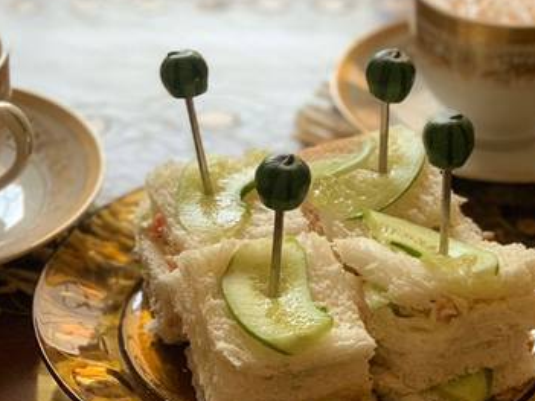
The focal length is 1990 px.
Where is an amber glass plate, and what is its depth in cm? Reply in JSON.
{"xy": [162, 378], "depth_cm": 70.8}
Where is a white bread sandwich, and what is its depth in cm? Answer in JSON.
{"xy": [447, 316], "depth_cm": 67.6}
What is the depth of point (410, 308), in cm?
67.8
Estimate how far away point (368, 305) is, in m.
0.682
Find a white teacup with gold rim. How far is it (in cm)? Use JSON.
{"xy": [515, 34], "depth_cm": 82.0}
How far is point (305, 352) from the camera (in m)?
0.660
